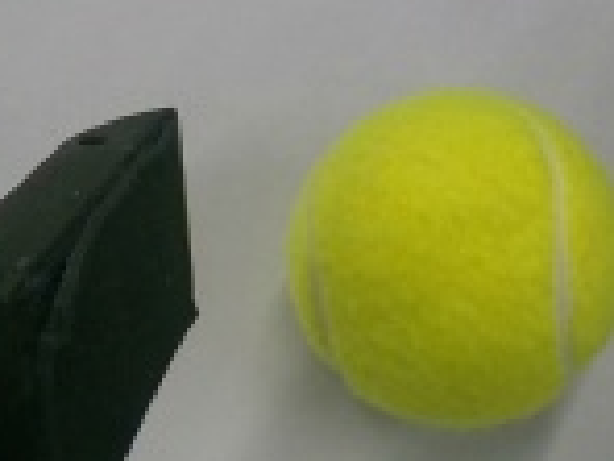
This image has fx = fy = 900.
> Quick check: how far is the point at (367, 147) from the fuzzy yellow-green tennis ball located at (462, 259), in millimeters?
29
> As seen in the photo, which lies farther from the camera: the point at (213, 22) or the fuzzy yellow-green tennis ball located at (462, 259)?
point at (213, 22)
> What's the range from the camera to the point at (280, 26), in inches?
9.3
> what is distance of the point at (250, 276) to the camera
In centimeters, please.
20.9
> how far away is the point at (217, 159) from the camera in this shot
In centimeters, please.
21.9
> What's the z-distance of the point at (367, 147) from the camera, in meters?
0.163
